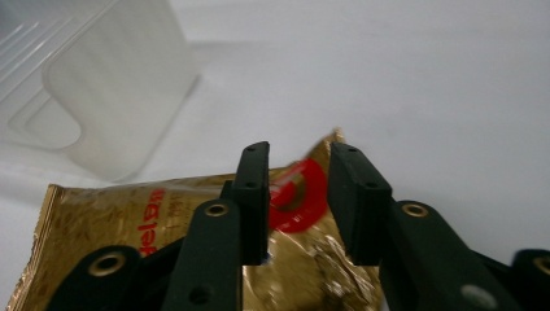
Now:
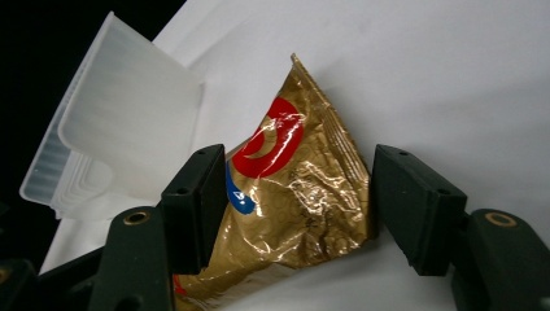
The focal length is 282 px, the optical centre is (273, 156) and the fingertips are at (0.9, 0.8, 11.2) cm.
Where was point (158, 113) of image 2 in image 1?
[150, 88]
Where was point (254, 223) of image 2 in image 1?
[266, 276]
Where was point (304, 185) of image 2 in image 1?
[324, 259]
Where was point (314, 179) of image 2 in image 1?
[335, 257]
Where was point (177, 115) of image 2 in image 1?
[164, 98]
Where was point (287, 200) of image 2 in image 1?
[305, 266]
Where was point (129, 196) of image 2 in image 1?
[73, 162]
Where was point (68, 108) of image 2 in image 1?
[66, 44]
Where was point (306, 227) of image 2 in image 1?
[322, 301]
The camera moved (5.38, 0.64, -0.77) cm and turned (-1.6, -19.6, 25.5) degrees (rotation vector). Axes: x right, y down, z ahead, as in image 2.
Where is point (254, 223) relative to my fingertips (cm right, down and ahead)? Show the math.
In image 1: (266, 276)
Lens distortion: small
Corrected for the turn = (266, 276) rotated by (1.6, 19.6, -25.5) degrees = (418, 245)
Parallax in x = 418 - 254 = 164 px
Pixels from centre = 418 - 273 = 145 px
Depth = (focal length * move right - pixels from centre * move ahead) / parallax = (282 * 5.38 - 145 * (-0.77)) / 164 = (1517.16 - (-111.65)) / 164 = 1628.81 / 164 = 9.9 cm
Right of the camera = (x - centre x) * depth / focal length = (254 - 273) * 9.9 / 282 = -0.7 cm
Down from the camera = (y - centre y) * depth / focal length = (223 - 156) * 9.9 / 282 = 2.4 cm
From the fingertips = (right, down, depth) - fingertips = (-0.7, 2.4, 9.9) - (0.9, 0.8, 11.2) = (-1.6, 1.6, -1.3) cm
Is that point where the fingertips would close? maybe
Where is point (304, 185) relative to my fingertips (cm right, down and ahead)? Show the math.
In image 1: (324, 259)
Lens distortion: small
Corrected for the turn = (324, 259) rotated by (1.6, 19.6, -25.5) degrees = (477, 206)
Parallax in x = 477 - 304 = 173 px
Pixels from centre = 477 - 273 = 204 px
Depth = (focal length * move right - pixels from centre * move ahead) / parallax = (282 * 5.38 - 204 * (-0.77)) / 173 = (1517.16 - (-157.08)) / 173 = 1674.24 / 173 = 9.7 cm
Right of the camera = (x - centre x) * depth / focal length = (304 - 273) * 9.7 / 282 = 1.1 cm
Down from the camera = (y - centre y) * depth / focal length = (185 - 156) * 9.7 / 282 = 1.0 cm
From the fingertips = (right, down, depth) - fingertips = (1.1, 1.0, 9.7) - (0.9, 0.8, 11.2) = (0.2, 0.2, -1.5) cm
Is that point where the fingertips would close? yes
